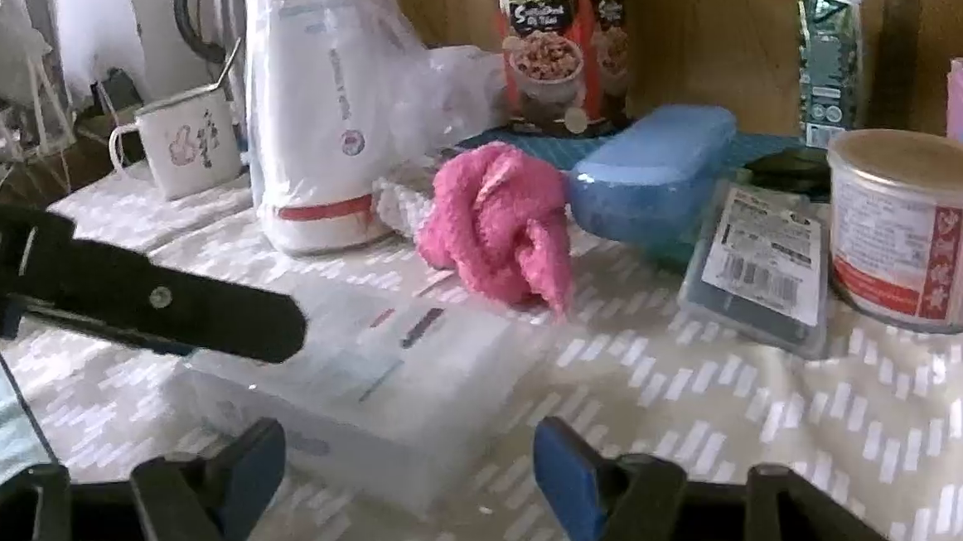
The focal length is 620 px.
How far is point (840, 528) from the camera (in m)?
0.061
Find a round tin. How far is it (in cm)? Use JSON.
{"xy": [920, 224], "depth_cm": 15.2}
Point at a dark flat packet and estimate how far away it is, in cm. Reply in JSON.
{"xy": [762, 265], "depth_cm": 19.2}
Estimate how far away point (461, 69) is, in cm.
34.9
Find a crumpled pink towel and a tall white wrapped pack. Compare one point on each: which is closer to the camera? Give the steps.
Crumpled pink towel: at (497, 224), depth ≈ 22.5 cm
Tall white wrapped pack: at (315, 116), depth ≈ 30.5 cm
Comparison: 22.5 < 30.5
Closer to the camera: crumpled pink towel
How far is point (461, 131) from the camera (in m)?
0.355
